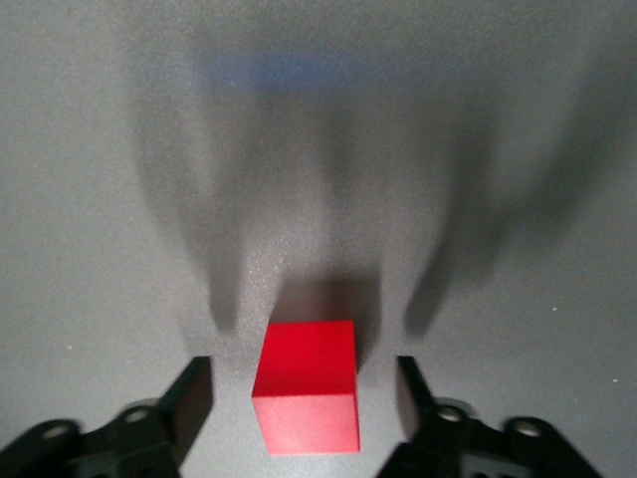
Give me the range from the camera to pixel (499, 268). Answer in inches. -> 5.3
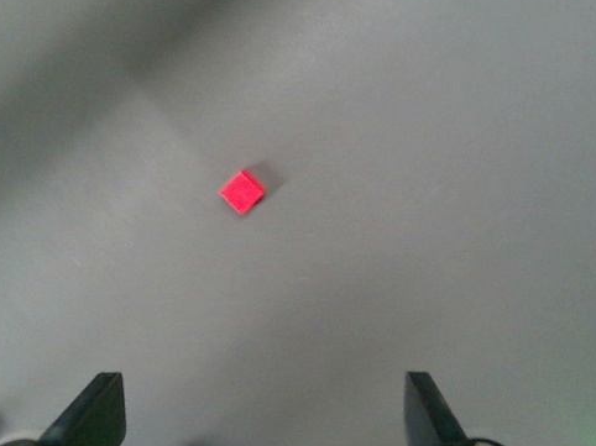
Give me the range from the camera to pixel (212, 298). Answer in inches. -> 23.8
